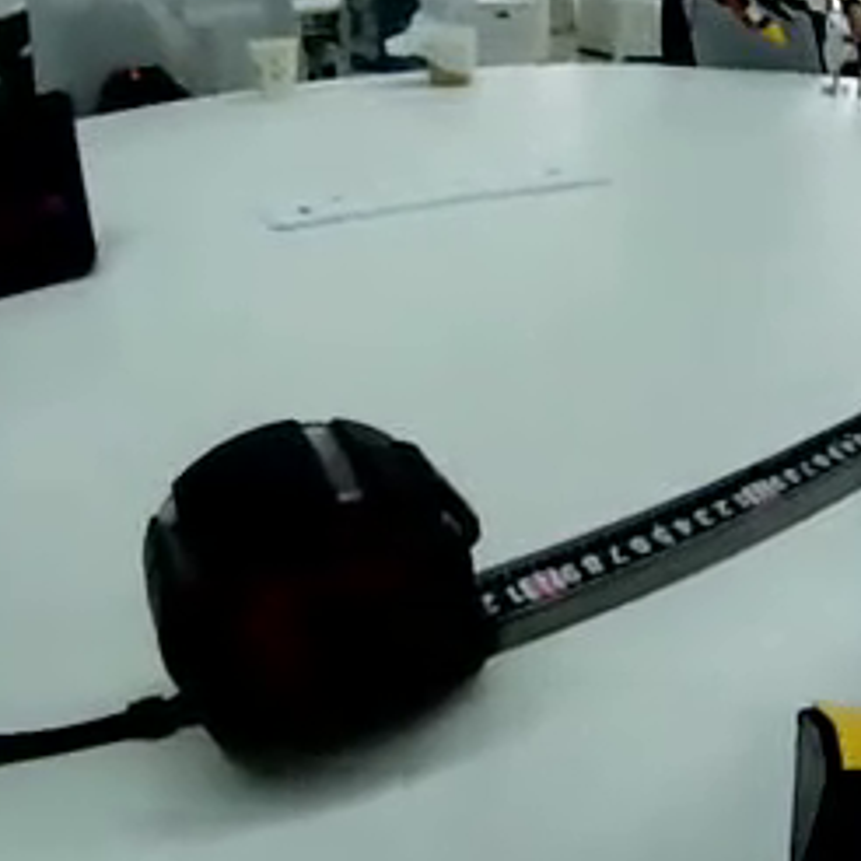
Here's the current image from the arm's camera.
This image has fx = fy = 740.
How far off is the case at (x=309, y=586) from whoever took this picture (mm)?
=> 160 millimetres.
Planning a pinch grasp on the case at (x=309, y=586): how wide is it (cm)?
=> 8.1 centimetres.
